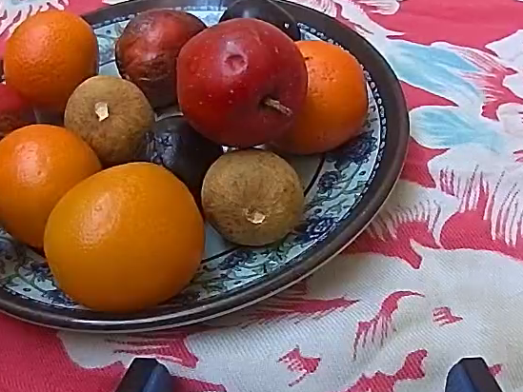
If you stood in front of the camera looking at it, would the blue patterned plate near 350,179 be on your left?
Yes
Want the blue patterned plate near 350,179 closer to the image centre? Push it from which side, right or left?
Right
